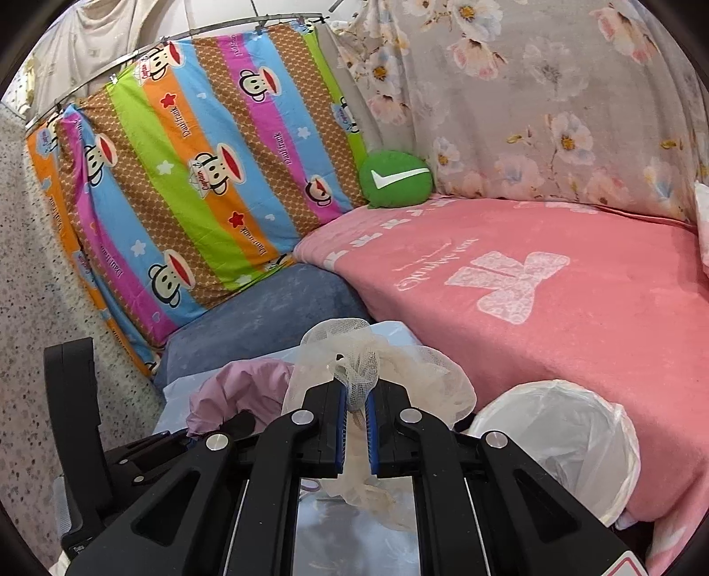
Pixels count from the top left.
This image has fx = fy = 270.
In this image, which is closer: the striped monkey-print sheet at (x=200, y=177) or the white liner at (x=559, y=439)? white liner
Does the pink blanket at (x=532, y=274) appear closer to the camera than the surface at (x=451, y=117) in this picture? yes
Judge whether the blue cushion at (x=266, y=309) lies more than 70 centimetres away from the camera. yes
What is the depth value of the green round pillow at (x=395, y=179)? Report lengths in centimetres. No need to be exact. 119
